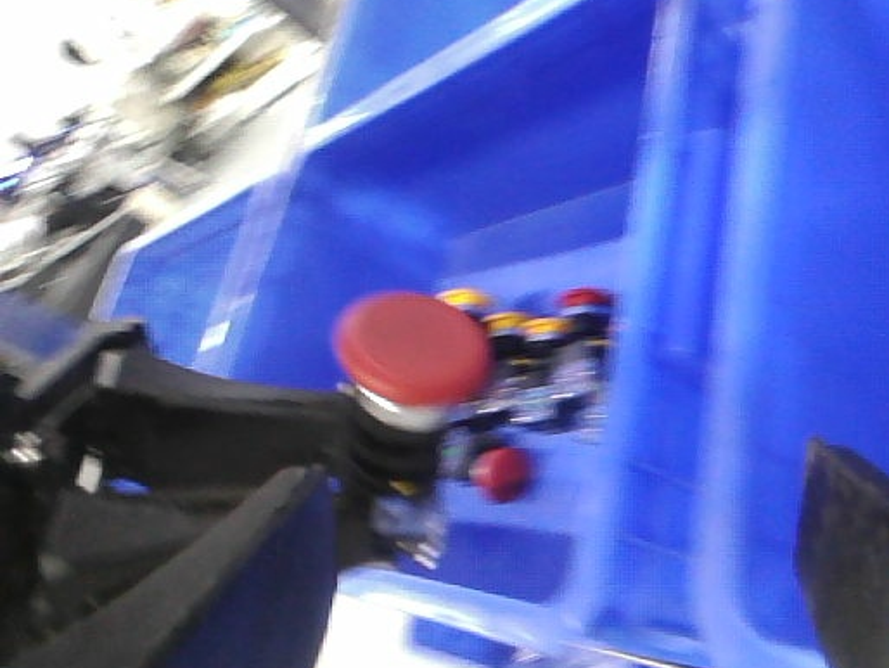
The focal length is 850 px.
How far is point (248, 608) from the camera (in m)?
0.09
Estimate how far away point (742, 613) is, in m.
0.25
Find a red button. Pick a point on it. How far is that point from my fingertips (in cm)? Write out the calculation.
Where the fingertips would meet: pixel (569, 520), depth ≈ 11.7 cm
Red button: pixel (405, 345), depth ≈ 21.0 cm
Forward = object depth − fingertip depth = 21.0 − 11.7 = 9.3 cm
Right of the fingertips ≈ -3.8 cm
Down from the fingertips ≈ -1.7 cm
Straight-line distance = √(forward² + right² + down²) = √(9.3² + (-3.8)² + (-1.7)²) = 10.2 cm
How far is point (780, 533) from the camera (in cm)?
27.0
